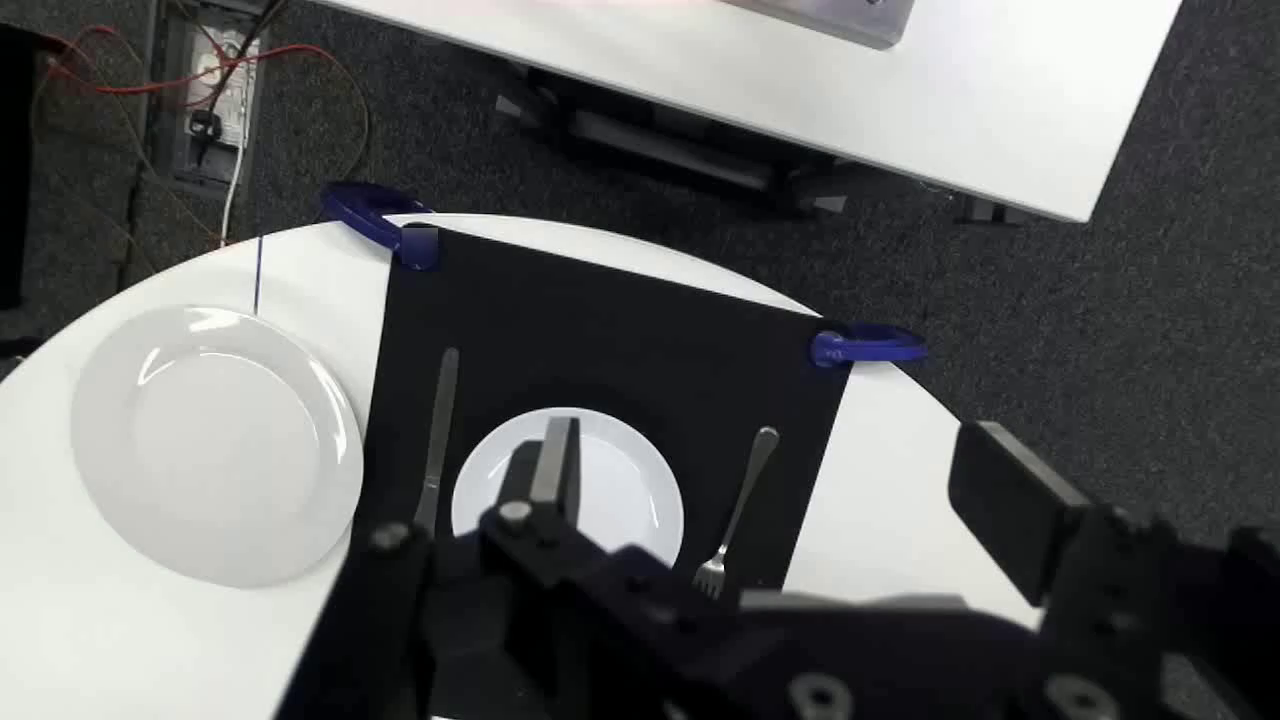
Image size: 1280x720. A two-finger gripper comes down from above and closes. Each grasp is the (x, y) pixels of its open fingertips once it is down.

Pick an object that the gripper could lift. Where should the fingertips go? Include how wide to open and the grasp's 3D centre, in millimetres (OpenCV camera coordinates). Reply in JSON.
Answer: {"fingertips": [[368, 246], [386, 201]], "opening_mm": 38, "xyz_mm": [-194, -104, 527]}

